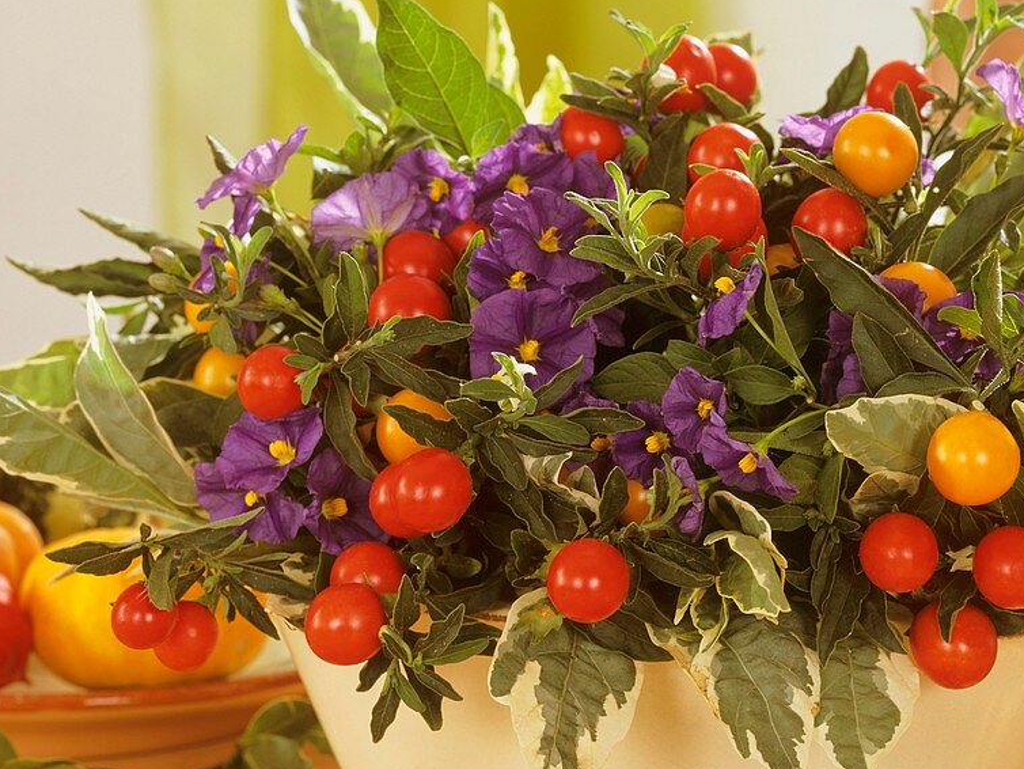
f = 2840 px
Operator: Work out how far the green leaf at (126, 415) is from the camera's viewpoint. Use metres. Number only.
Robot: 0.876
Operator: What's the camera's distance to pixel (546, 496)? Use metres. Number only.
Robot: 0.815
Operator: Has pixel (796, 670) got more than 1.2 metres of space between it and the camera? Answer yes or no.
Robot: no
